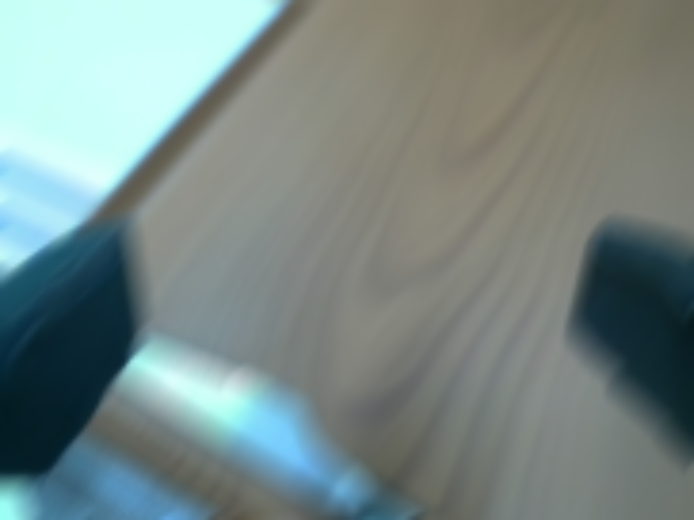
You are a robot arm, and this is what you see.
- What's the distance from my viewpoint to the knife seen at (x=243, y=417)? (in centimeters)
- approx. 16.0 cm
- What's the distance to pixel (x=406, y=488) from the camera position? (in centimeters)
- approx. 15.1 cm
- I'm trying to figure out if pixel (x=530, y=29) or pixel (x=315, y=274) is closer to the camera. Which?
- pixel (x=315, y=274)
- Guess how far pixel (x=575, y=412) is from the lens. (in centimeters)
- approx. 16.6 cm
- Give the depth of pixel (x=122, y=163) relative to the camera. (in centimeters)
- approx. 22.4 cm
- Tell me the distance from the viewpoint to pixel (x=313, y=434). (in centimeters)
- approx. 15.9 cm
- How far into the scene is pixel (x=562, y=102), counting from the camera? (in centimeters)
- approx. 24.8 cm
